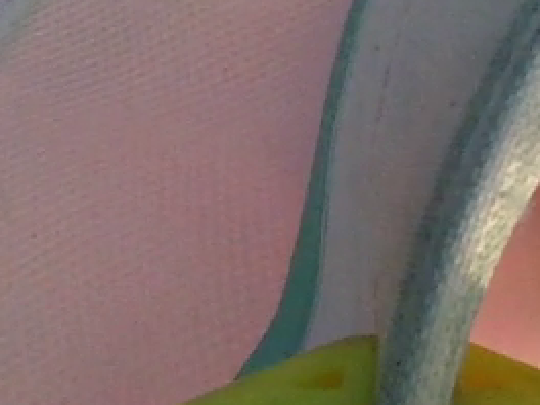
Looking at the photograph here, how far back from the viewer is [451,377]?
70 millimetres

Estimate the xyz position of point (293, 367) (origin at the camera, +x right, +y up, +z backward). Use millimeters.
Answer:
(3, -17, -84)

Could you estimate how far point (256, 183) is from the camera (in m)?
0.159

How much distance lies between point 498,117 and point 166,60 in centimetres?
10.2

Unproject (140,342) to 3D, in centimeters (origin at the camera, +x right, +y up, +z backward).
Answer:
(-2.3, -2.5, -15.5)

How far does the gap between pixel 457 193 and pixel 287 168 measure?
0.297 ft

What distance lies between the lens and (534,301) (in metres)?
0.166

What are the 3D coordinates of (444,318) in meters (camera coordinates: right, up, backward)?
(0.015, -0.010, -0.069)

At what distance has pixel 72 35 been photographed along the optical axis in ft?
0.527

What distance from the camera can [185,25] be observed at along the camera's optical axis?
161mm

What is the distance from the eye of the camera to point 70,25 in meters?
0.161

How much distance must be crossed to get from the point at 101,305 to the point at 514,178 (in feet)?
0.338

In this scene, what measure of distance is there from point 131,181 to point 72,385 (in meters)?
0.038

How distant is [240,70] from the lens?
0.526ft

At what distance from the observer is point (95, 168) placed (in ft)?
0.519

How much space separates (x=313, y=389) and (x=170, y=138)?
0.087 m

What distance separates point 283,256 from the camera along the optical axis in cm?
15.7
